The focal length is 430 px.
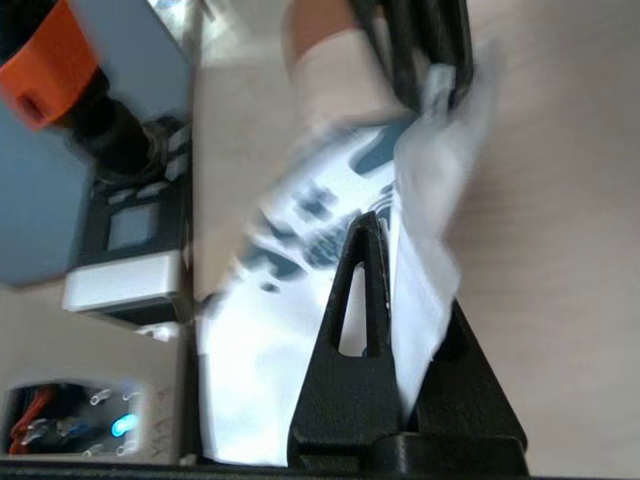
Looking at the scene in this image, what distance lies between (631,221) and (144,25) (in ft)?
5.364

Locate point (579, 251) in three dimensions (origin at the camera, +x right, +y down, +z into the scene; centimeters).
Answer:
(14.0, 0.6, 22.4)

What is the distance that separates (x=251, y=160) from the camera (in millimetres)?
1500

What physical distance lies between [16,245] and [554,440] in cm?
145.5

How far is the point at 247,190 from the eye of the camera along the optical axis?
4.714 ft

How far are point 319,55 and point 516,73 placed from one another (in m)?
0.152

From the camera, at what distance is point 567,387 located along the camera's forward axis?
195 mm

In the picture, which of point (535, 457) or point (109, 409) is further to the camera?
point (109, 409)

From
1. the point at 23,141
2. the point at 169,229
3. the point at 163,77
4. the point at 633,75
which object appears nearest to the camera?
the point at 633,75

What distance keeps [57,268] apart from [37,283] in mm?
154

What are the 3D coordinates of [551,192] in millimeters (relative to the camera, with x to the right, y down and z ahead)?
(136, -28, 245)

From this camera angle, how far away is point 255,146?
5.019ft

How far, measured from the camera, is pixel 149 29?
4.946 ft

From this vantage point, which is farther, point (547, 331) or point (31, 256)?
point (31, 256)

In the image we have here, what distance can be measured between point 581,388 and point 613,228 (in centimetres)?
9.0

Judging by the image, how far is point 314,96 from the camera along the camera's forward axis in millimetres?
334

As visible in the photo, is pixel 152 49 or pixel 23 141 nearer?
pixel 23 141

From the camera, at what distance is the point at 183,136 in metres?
0.616

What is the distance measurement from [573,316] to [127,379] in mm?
368

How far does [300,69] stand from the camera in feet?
1.179

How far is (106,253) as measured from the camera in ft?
1.795

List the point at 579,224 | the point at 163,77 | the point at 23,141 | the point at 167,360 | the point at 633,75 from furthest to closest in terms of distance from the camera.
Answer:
the point at 163,77, the point at 23,141, the point at 167,360, the point at 633,75, the point at 579,224

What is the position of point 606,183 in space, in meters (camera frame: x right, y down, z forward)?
(0.165, -0.033, 0.237)
